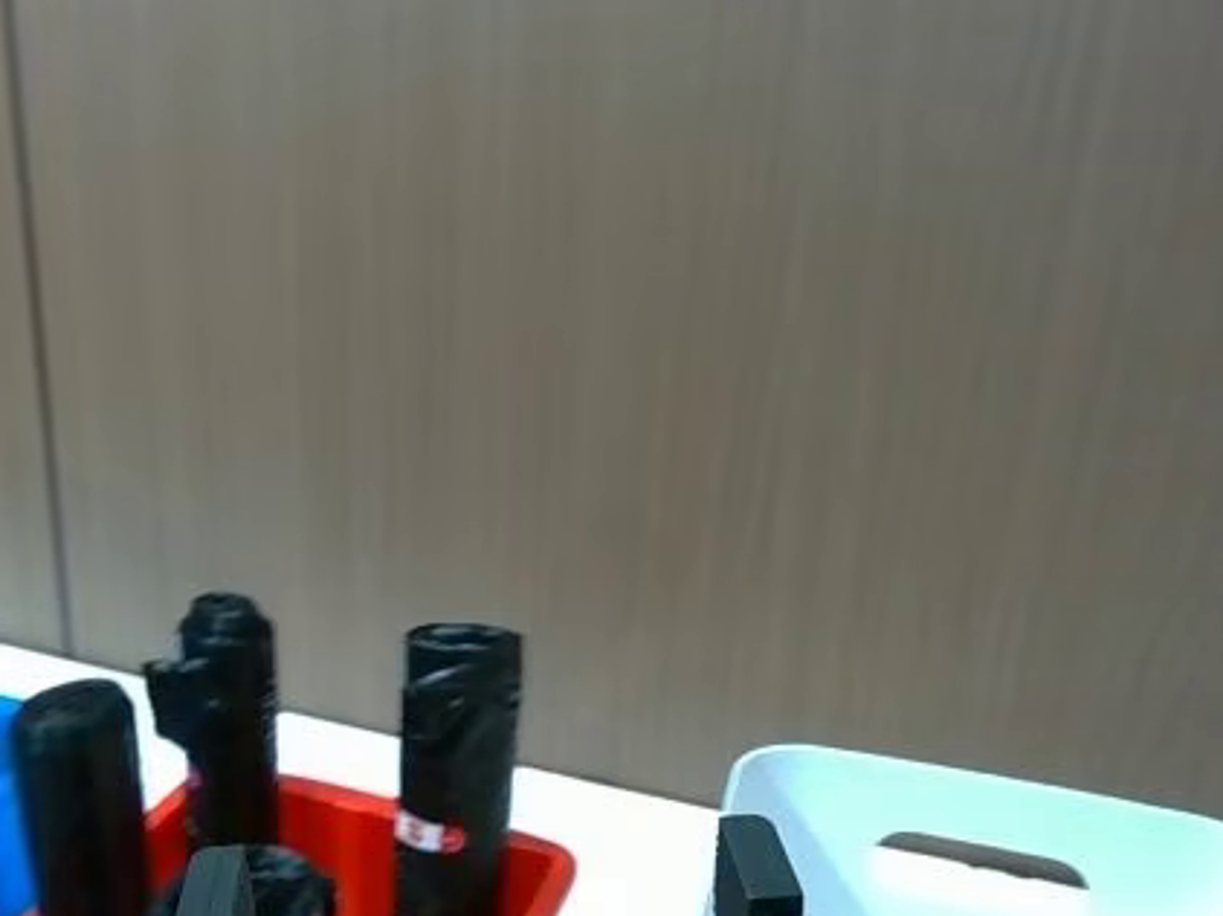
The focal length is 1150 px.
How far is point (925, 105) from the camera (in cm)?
47.5
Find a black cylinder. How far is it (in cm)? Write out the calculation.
Position in the image: (459, 702)
Endpoints: (399, 830), (506, 835)
Span in pixels = √((506 − 399)² + (835 − 830)²) = 107 px
Physical span ≈ 4.1 cm
Depth = focal length × physical span / span in pixels = 1150 × 4.1 / 107 = 44.1 cm
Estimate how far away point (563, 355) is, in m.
0.573
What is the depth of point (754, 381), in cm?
54.1
